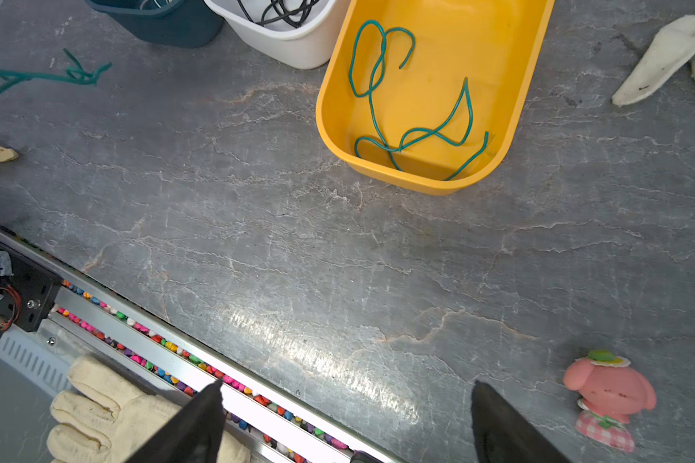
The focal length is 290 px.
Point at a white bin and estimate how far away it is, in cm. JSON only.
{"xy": [300, 46], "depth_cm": 28.9}
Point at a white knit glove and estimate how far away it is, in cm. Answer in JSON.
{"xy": [107, 425], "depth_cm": 31.3}
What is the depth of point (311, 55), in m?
0.305
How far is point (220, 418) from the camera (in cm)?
9.3
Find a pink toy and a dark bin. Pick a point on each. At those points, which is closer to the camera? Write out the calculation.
Pink toy: at (616, 391), depth ~ 20.8 cm
Dark bin: at (183, 23), depth ~ 32.9 cm
Comparison: 20.8 < 32.9
Answer: pink toy
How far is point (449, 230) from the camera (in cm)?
28.3
